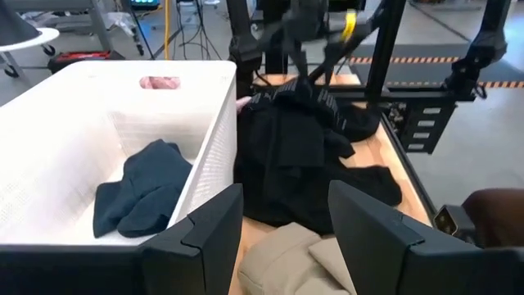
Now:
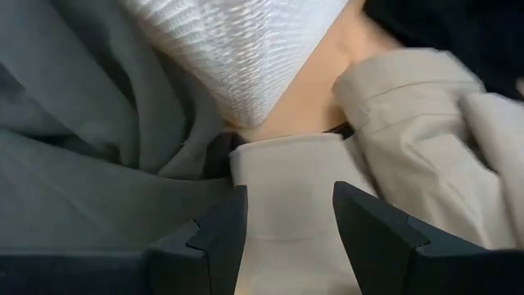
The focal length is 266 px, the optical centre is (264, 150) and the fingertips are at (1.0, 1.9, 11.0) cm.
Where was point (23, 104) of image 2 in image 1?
out of view
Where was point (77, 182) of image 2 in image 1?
out of view
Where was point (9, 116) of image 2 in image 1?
out of view
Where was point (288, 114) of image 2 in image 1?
out of view
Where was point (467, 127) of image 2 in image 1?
[320, 266]
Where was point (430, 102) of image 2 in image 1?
[293, 262]
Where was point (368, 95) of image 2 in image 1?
[257, 275]
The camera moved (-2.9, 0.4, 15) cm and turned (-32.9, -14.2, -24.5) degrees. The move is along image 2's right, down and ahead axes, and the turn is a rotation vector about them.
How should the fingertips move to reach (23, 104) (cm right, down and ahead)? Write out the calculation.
In image 1: out of view, so can't triangulate
Depth by eye ≈ 11.9 cm
Right of the camera = (x - centre x) · depth / focal length = (23 - 264) · 11.9 / 266 = -10.8 cm
Down from the camera = (y - centre y) · depth / focal length = (104 - 150) · 11.9 / 266 = -2.1 cm
From the fingertips = (right, down, depth) - fingertips = (-10.8, -2.1, 11.9) - (1.0, 1.9, 11.0) = (-11.8, -4.0, 0.9) cm
Between the fingers? no
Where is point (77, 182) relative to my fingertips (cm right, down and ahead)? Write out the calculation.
In image 1: out of view, so can't triangulate
Depth by eye ≈ 11.7 cm
Right of the camera = (x - centre x) · depth / focal length = (77 - 264) · 11.7 / 266 = -8.2 cm
Down from the camera = (y - centre y) · depth / focal length = (182 - 150) · 11.7 / 266 = 1.4 cm
From the fingertips = (right, down, depth) - fingertips = (-8.2, 1.4, 11.7) - (1.0, 1.9, 11.0) = (-9.2, -0.5, 0.7) cm
Between the fingers? no
